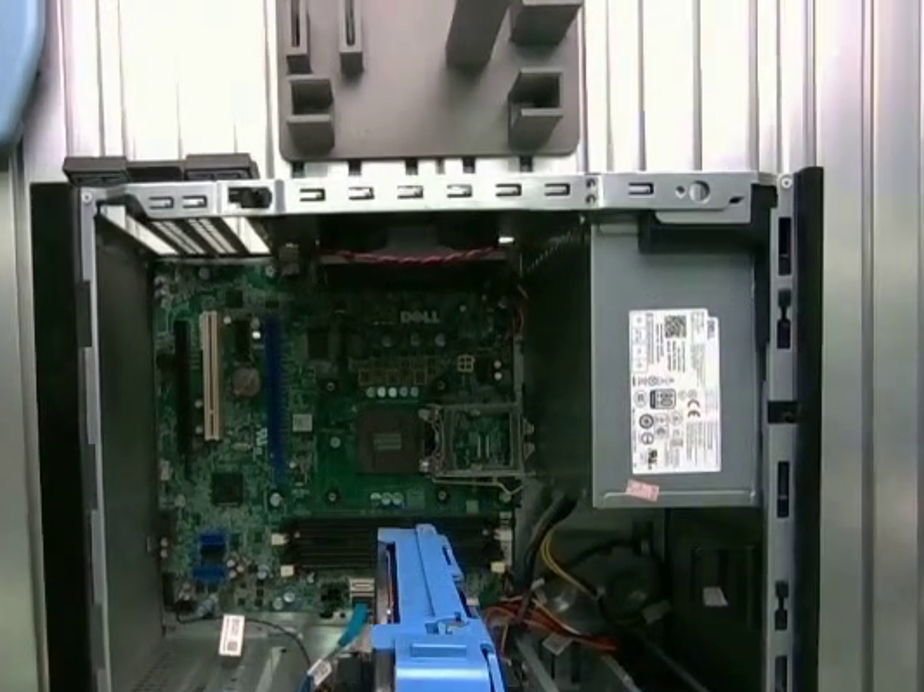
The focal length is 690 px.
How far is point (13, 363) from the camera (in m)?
0.49
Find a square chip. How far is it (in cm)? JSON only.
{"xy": [227, 486], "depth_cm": 46.8}
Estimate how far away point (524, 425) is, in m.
0.44
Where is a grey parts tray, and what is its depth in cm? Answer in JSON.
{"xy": [387, 78], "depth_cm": 47.1}
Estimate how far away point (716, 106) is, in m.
0.47
